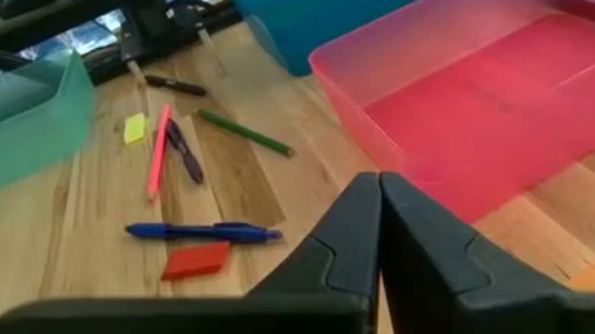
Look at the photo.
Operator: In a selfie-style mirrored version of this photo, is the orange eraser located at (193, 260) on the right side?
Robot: Yes
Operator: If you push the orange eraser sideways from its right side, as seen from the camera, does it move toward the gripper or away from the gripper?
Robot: Away from the gripper
